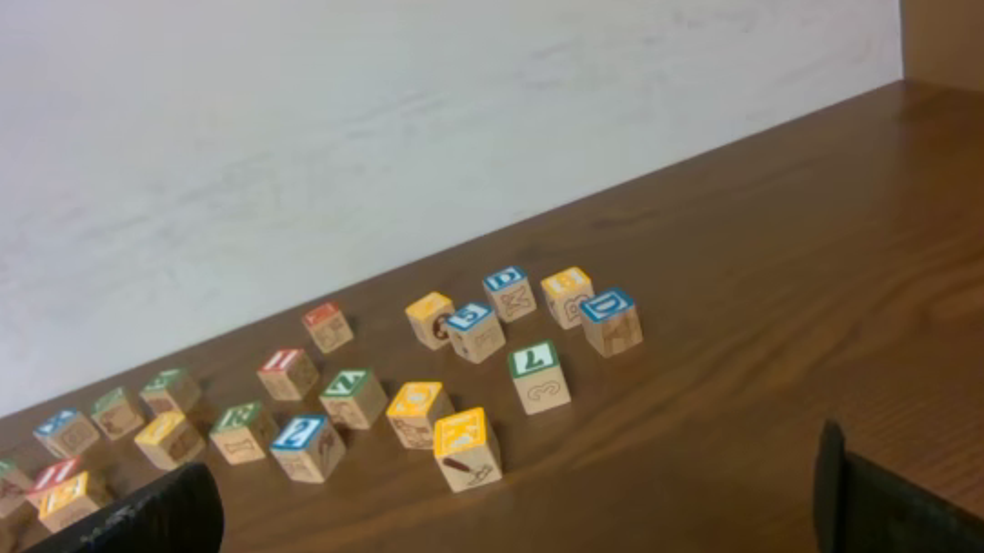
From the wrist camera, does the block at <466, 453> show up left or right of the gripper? Left
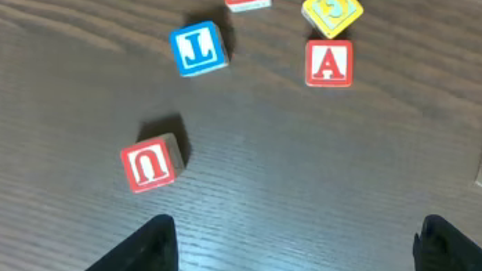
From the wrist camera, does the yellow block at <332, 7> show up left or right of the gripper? Right
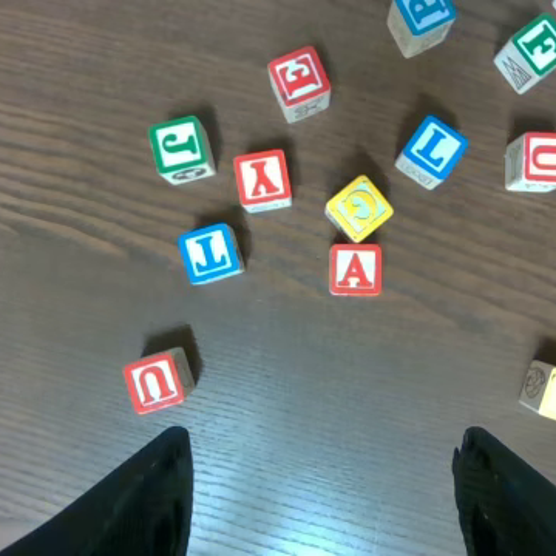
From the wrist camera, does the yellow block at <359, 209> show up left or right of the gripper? Right
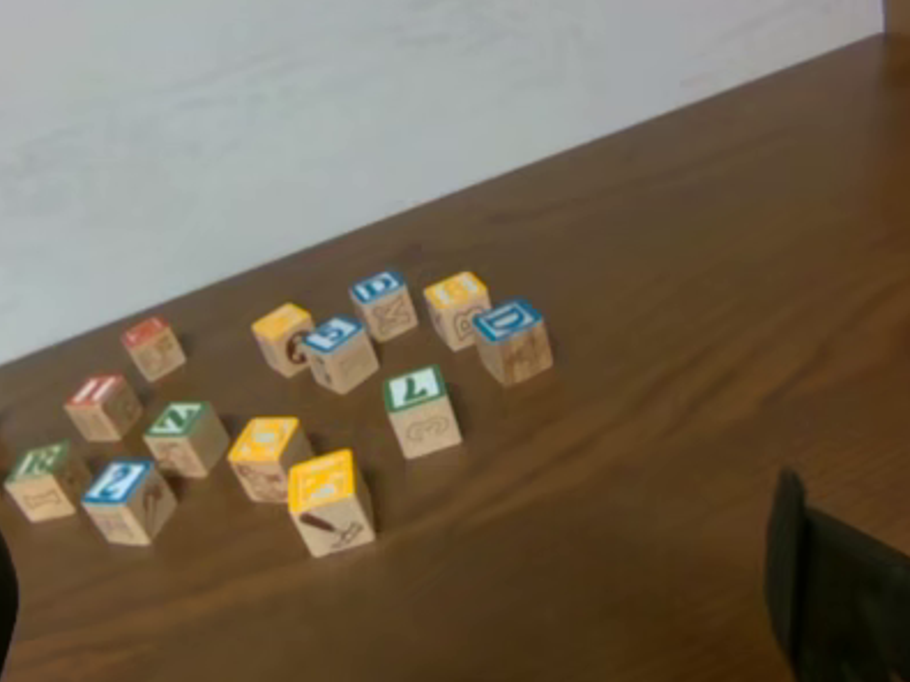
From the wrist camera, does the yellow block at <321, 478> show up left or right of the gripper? Left
